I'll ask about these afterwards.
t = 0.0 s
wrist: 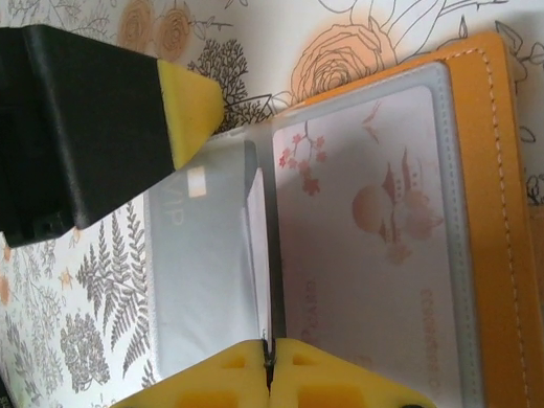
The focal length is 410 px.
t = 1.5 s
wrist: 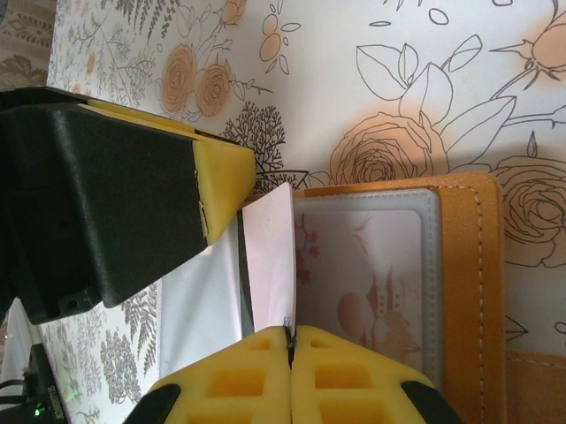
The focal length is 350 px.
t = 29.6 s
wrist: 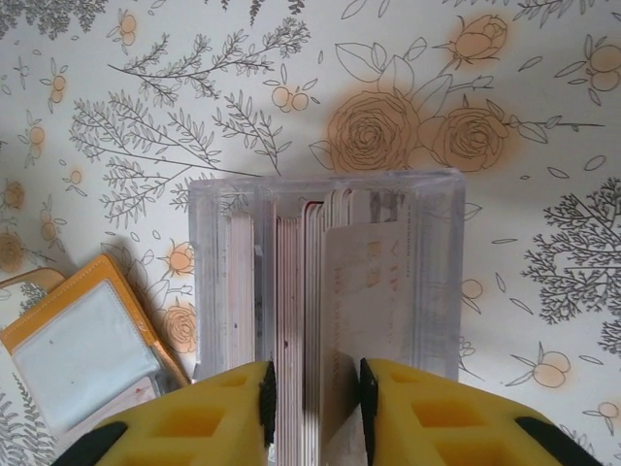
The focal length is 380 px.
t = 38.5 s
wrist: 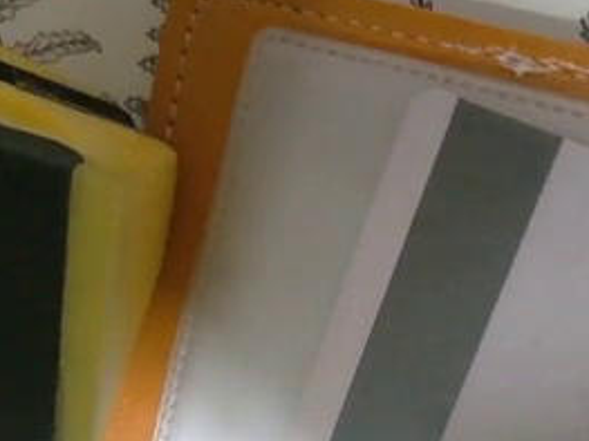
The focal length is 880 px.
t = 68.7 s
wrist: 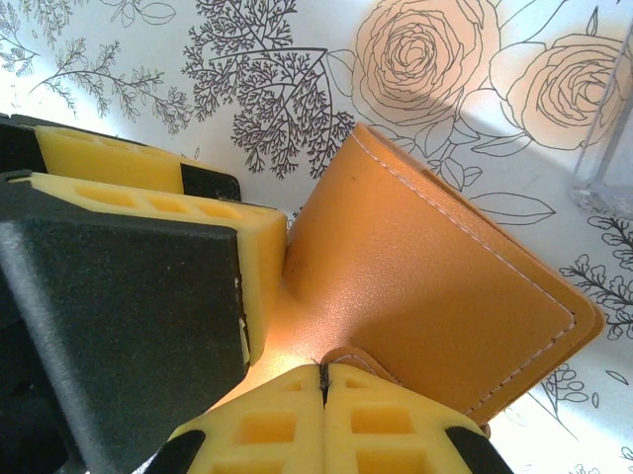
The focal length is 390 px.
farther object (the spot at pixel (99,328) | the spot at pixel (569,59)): the spot at pixel (569,59)
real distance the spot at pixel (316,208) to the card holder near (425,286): 3.3 centimetres
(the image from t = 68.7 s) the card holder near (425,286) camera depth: 8.3 centimetres
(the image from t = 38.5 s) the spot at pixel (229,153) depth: 11.2 centimetres
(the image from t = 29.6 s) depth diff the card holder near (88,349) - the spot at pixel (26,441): -4.3 centimetres
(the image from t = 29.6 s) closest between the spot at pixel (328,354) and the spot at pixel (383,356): the spot at pixel (328,354)
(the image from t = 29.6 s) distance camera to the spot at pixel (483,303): 15.6 centimetres
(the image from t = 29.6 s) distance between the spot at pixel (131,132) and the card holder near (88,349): 12.7 centimetres
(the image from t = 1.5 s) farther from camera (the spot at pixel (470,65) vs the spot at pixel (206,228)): the spot at pixel (206,228)
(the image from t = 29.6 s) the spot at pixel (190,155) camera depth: 20.0 centimetres
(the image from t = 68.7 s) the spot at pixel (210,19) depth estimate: 14.2 centimetres
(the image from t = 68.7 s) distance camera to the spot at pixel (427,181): 8.1 centimetres
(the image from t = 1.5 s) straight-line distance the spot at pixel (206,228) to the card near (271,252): 2.3 centimetres
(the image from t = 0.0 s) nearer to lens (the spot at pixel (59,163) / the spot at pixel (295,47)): the spot at pixel (59,163)
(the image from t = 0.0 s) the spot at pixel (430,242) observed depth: 10.1 centimetres
